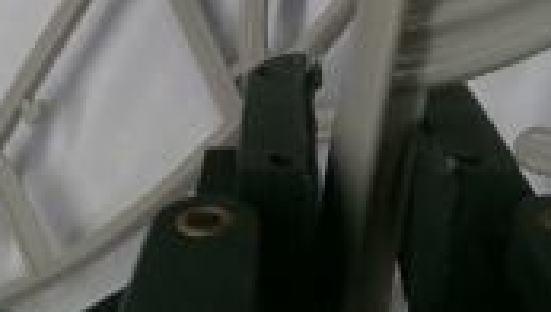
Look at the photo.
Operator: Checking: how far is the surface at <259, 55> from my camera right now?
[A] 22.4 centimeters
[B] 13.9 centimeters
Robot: [A] 22.4 centimeters
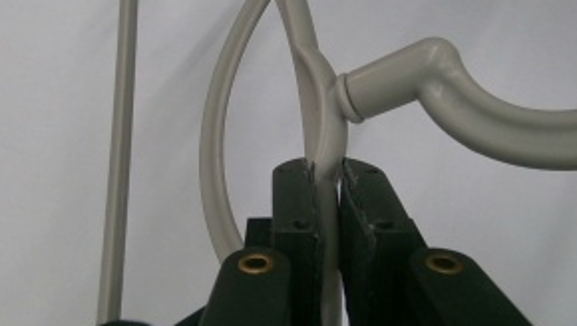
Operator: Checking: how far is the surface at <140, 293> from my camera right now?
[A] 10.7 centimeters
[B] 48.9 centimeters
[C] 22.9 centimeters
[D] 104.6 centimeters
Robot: [C] 22.9 centimeters
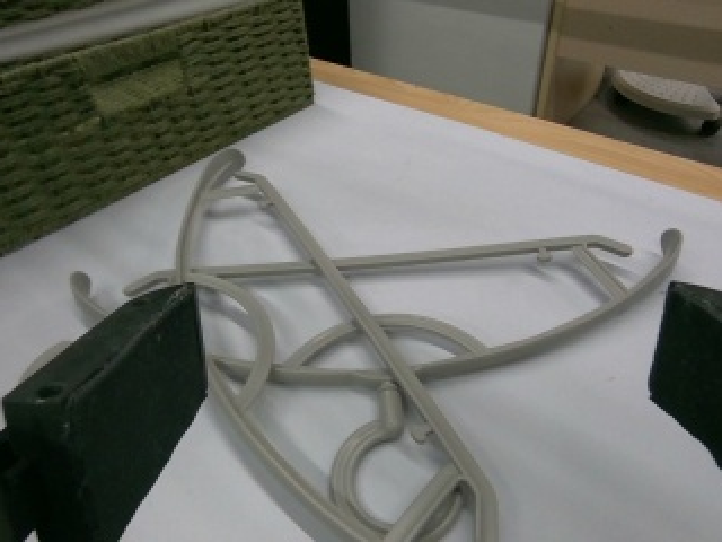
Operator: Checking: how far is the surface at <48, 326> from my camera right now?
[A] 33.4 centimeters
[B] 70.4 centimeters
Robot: [A] 33.4 centimeters
